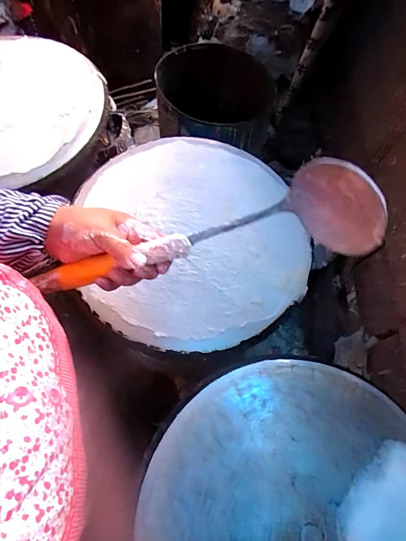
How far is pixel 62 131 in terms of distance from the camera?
0.588 m

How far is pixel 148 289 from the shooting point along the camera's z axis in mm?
482

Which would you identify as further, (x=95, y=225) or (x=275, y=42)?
(x=275, y=42)

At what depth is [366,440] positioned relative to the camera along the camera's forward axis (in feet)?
1.370

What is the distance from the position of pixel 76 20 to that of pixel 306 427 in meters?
1.077

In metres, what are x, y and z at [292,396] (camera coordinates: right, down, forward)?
(0.115, 0.163, 0.437)

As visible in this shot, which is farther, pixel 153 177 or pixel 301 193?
pixel 153 177

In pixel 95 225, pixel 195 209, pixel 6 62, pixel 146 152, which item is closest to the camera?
pixel 95 225

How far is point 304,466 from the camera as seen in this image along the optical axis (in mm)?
395

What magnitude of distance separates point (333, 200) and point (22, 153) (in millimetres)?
516

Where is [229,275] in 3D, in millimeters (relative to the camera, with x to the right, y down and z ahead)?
(38, 7, 493)

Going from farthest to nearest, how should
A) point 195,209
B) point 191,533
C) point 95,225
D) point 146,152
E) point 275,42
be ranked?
point 275,42
point 146,152
point 195,209
point 191,533
point 95,225

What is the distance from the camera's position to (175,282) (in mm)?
483

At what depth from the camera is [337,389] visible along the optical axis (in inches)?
17.63

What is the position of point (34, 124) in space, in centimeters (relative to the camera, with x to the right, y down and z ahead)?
(-28.8, -25.0, 58.2)

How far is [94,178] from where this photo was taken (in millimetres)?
564

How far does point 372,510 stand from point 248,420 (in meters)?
0.165

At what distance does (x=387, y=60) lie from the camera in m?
0.837

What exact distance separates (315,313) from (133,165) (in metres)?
0.643

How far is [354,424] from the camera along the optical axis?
427mm

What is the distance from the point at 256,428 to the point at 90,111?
1.888 feet

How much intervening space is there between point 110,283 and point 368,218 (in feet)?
0.870

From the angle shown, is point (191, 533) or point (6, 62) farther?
point (6, 62)
